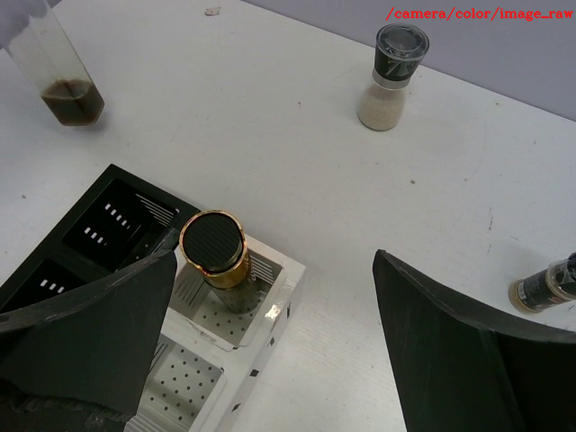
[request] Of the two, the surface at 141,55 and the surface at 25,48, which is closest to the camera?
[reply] the surface at 25,48
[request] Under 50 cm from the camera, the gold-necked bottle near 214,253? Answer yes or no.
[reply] yes
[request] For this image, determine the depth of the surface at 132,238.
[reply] 40.9 cm
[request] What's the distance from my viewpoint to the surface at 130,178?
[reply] 33.4 cm
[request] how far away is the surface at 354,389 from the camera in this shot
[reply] 37.5 cm
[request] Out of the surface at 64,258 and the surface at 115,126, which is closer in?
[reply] the surface at 64,258
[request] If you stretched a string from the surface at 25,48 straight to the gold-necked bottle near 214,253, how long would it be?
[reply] 38.5 cm
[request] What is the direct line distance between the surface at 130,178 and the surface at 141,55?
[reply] 36.3 cm
